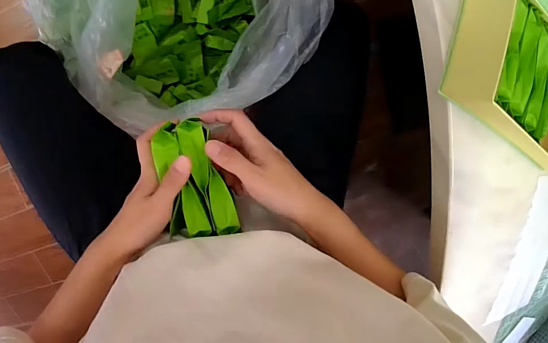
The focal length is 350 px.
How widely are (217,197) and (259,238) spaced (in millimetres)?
57

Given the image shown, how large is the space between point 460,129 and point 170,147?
0.283m

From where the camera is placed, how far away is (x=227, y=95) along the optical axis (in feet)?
1.567

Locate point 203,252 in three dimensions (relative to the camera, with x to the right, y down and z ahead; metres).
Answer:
(-0.061, 0.071, 0.293)

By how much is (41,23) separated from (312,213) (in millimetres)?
518

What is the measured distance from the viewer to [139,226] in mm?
300

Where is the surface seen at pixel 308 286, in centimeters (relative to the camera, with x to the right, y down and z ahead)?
(2.9, 9.2, 26.9)

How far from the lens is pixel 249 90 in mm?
479

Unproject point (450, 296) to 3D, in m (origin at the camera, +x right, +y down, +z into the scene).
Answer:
(0.242, 0.164, 0.404)

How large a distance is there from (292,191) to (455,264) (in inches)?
9.55

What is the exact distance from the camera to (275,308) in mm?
250

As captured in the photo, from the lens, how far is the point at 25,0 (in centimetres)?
41.2

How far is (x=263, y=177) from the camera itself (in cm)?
31.4

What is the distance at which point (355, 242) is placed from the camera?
1.073 feet

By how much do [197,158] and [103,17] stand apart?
27.9 centimetres

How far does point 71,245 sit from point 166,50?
0.402 metres

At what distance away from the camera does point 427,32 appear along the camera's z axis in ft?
0.931

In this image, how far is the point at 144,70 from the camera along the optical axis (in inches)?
24.41
